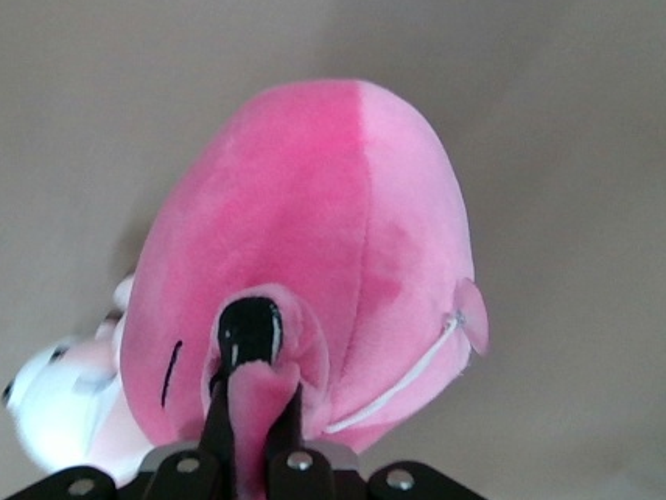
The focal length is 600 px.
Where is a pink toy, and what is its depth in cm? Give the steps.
Location: (319, 206)
Edges: (182, 180), (400, 421)
Apparent size = √((400 − 182)² + (421 − 180)²) = 325 px
Real size ≈ 10.0 cm
Depth = focal length × real size / apparent size = 600 × 10.0 / 325 = 18.5 cm
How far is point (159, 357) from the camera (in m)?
0.163
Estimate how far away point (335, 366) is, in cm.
15.8
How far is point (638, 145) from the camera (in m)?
0.506
